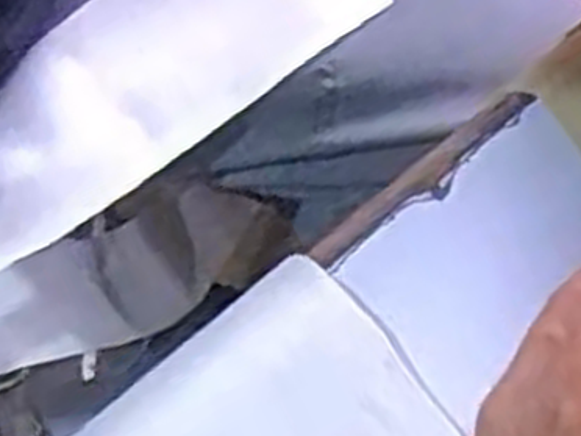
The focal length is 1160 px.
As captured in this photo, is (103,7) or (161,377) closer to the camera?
(161,377)

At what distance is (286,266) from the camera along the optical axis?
0.33 meters

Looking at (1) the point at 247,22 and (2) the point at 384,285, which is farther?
(1) the point at 247,22

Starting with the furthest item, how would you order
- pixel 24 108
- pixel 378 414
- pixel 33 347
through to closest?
pixel 33 347 > pixel 24 108 > pixel 378 414

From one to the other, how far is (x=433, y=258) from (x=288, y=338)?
0.05 m

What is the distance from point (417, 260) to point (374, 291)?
0.01m

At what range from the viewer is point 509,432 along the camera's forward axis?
0.945ft

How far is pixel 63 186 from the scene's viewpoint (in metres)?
0.54

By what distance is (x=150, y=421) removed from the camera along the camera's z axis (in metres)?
0.32

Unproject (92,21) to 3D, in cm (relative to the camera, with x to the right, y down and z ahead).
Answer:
(-9.8, -9.8, 56.7)

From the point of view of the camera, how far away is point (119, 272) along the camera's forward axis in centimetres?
109.4

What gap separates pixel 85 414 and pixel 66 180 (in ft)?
1.84

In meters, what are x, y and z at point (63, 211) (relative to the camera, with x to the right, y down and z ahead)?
(-0.105, -0.003, 0.535)

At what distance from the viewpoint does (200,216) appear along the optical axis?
110.5 centimetres

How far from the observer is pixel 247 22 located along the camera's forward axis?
1.844 feet

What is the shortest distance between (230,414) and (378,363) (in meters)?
0.04

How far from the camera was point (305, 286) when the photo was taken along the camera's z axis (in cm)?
32.6

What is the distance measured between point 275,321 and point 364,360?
0.03m

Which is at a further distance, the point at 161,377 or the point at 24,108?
the point at 24,108

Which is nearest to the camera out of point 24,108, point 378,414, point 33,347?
point 378,414

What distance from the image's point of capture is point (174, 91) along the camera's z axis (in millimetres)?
555

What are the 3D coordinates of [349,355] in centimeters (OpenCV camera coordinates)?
(1.5, 3.7, 31.8)

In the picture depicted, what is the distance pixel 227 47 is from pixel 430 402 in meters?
0.28
